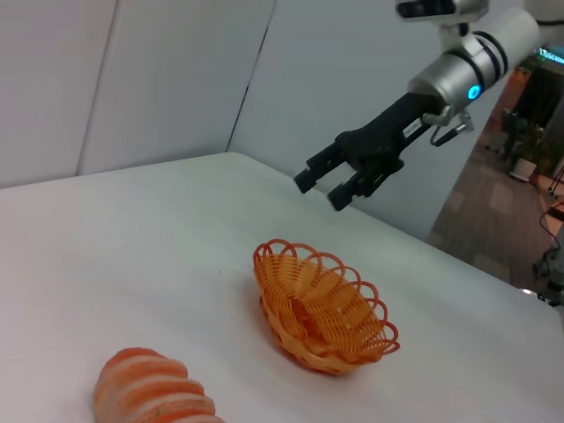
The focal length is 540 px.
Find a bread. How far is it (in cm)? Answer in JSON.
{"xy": [154, 391], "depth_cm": 30.1}
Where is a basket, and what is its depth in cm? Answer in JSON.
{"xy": [321, 304], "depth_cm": 48.8}
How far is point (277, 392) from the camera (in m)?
0.394
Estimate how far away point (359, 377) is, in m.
0.449
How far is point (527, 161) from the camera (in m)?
3.688
